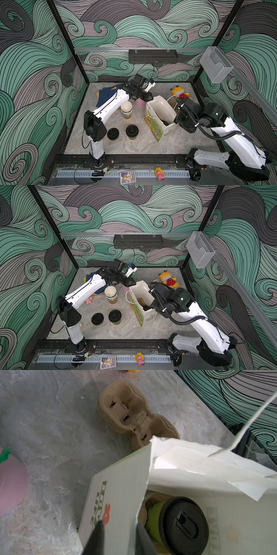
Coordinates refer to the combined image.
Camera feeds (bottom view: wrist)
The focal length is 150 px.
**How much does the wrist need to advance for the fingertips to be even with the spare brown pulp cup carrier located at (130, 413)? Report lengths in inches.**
12.3 inches

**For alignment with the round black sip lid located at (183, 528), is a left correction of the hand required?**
nope

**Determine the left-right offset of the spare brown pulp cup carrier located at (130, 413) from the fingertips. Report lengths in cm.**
right 3.4 centimetres

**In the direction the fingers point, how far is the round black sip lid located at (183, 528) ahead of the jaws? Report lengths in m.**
0.092 metres

